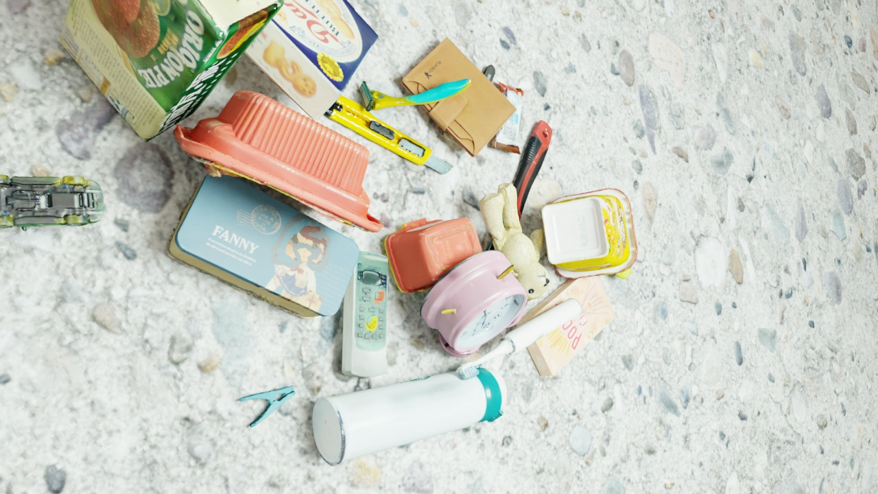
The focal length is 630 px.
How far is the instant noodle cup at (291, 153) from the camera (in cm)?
58.3
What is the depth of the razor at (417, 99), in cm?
74.0
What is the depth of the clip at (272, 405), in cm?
62.1
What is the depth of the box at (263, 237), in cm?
61.3
